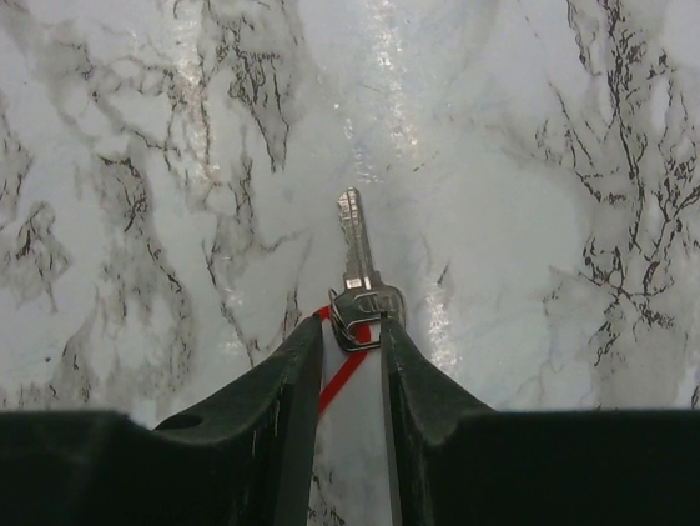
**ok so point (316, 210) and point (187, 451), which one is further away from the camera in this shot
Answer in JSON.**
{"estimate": "point (316, 210)"}

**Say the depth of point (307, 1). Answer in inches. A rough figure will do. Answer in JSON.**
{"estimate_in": 6}

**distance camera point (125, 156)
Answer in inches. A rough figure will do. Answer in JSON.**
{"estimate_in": 7}

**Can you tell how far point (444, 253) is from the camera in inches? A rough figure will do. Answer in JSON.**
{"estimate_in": 6}

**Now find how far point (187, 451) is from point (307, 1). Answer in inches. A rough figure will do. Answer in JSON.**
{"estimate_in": 6}

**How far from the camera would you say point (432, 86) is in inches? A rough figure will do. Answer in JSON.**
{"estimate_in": 6}

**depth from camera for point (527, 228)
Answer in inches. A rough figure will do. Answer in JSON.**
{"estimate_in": 6}

